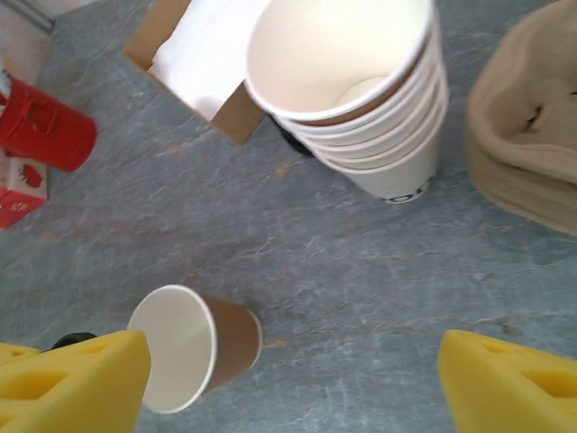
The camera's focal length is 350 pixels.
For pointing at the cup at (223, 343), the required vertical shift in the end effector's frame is down.
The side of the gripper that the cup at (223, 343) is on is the left.
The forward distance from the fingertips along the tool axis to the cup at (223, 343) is 0.119 meters.
